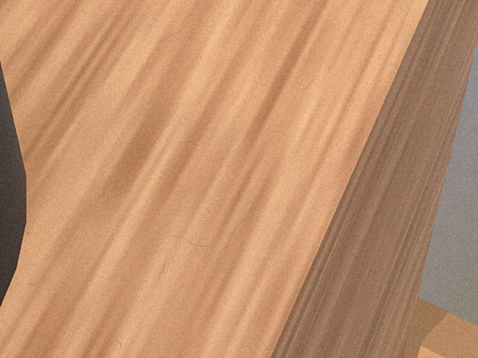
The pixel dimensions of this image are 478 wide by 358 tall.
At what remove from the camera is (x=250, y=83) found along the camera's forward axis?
314 mm

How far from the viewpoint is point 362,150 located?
0.300 metres

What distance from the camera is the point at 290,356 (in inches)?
11.54

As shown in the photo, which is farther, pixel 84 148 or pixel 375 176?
pixel 375 176

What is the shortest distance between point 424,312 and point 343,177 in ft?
2.127

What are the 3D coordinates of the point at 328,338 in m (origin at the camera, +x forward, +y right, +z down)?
(0.358, 0.029, 0.051)

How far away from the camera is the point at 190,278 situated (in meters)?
0.276

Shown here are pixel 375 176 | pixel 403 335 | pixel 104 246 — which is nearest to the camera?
pixel 104 246

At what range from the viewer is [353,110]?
0.307 m

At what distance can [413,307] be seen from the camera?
2.500 ft

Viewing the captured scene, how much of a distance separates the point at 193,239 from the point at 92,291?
0.029 metres

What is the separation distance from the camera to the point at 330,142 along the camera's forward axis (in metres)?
0.301

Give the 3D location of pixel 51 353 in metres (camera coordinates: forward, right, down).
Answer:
(0.264, -0.044, 0.041)

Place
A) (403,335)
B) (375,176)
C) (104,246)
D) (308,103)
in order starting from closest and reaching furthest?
(104,246) < (308,103) < (375,176) < (403,335)

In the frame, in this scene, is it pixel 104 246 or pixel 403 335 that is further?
pixel 403 335

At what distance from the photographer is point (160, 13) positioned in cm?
33.0

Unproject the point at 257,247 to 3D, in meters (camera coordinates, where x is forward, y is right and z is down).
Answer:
(0.281, 0.005, 0.017)

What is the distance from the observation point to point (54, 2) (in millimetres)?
334

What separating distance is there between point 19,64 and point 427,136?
206 millimetres

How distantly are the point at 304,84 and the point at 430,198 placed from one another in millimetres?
297

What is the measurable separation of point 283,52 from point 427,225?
1.111 ft

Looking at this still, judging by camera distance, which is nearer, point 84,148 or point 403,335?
point 84,148

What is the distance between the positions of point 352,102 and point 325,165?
2.3cm
